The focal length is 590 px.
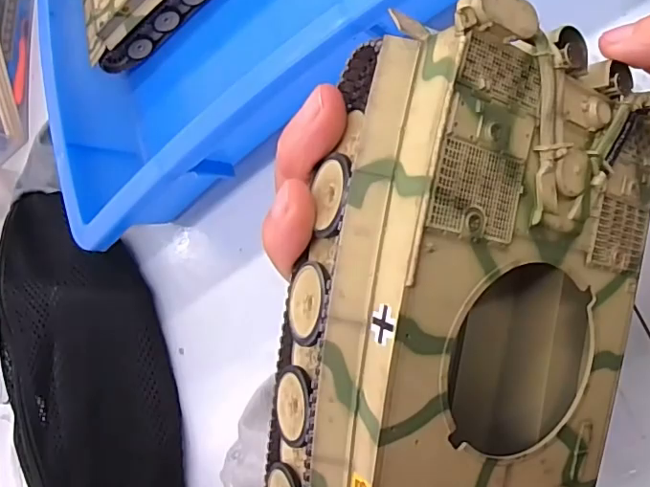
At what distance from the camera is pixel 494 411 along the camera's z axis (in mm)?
194

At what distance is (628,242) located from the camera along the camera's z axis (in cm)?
16.1

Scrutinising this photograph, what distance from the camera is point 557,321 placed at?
0.175m

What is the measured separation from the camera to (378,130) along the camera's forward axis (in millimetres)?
140

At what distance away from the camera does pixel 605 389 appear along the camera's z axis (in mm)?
166

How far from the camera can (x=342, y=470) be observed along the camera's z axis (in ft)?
0.457
